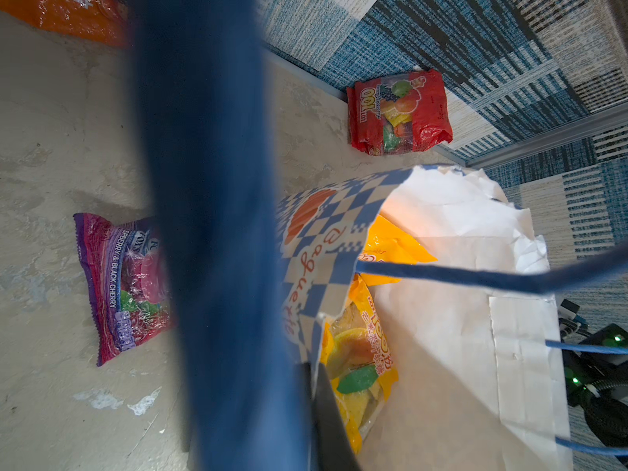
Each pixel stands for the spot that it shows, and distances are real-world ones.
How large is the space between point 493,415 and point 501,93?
56.5cm

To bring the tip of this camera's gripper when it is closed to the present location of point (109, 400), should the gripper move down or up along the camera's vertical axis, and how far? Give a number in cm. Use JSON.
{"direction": "down", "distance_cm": 10.4}

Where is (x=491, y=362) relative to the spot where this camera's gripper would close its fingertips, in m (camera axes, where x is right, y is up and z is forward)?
(0.190, -0.077, 0.189)

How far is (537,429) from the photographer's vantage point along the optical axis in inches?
9.83

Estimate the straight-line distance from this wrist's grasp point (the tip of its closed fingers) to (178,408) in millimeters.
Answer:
277

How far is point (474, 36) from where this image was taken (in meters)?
0.429

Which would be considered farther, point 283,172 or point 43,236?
point 283,172

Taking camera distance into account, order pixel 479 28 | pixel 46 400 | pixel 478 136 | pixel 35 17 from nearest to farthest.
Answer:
pixel 46 400 < pixel 35 17 < pixel 479 28 < pixel 478 136

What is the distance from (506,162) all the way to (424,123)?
0.456 metres

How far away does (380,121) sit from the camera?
46.7 cm

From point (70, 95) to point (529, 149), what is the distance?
0.923 metres

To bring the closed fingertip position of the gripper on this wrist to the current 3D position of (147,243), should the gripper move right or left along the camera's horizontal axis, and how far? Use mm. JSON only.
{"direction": "left", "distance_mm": 165}

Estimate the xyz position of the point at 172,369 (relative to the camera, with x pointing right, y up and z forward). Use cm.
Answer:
(-15.8, -13.9, 29.3)

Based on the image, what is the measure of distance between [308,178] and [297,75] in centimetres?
18.2

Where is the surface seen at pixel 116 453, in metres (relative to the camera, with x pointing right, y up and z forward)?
(-0.193, -0.200, 0.259)

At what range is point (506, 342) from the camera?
28.1cm

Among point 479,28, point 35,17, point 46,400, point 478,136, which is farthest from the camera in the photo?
point 478,136

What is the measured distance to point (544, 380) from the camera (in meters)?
0.258

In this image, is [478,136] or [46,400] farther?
[478,136]

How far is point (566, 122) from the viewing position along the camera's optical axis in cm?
61.8

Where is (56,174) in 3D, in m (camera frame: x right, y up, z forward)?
(-0.260, 0.057, 0.258)

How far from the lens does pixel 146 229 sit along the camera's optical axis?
273 mm

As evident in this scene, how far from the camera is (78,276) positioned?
25.8 centimetres

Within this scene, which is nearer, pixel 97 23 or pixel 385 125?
pixel 97 23

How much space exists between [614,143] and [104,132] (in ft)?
3.049

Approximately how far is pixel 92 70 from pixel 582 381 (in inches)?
29.94

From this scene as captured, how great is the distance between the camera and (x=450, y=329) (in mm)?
307
